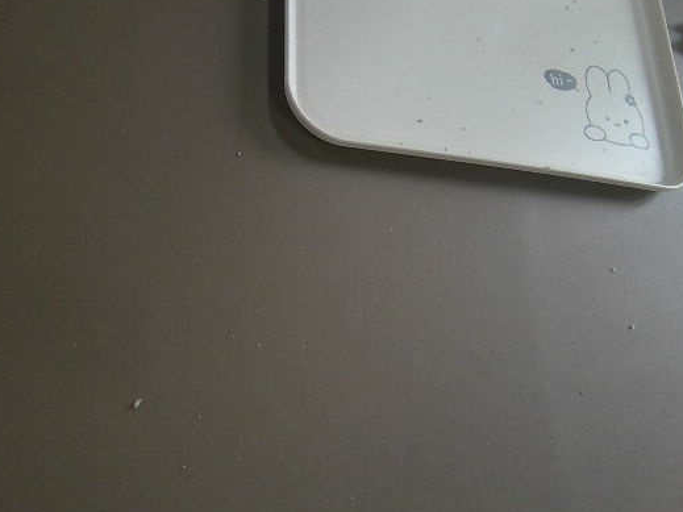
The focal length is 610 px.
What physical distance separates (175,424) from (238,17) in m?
0.225

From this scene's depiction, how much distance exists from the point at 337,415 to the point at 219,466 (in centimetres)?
6.2

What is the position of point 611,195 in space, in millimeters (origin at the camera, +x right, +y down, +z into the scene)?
(186, -42, 417)

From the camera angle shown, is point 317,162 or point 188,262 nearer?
point 188,262

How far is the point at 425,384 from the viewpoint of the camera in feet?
1.083

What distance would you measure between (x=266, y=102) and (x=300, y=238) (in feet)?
0.266

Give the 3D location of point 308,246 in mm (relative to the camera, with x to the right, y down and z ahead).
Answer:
(-18, -5, 328)

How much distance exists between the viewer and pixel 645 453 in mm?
368

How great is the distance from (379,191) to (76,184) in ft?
0.521

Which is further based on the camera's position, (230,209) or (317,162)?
(317,162)

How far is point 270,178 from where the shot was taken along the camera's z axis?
0.331 meters

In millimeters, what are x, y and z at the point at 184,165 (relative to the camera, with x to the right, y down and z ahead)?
(-80, -47, 317)

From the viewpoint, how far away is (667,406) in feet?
1.260

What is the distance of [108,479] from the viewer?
26.7 centimetres

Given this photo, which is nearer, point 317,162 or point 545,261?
point 317,162

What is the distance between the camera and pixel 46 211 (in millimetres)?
288

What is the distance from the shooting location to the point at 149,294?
29.3 cm

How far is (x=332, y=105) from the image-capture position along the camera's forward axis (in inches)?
13.95

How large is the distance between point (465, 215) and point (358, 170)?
7.2cm

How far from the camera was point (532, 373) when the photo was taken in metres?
0.356

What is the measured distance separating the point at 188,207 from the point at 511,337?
19.6 cm

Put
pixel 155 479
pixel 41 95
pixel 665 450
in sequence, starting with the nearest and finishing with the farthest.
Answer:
pixel 155 479, pixel 41 95, pixel 665 450

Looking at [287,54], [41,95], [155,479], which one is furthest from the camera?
[287,54]
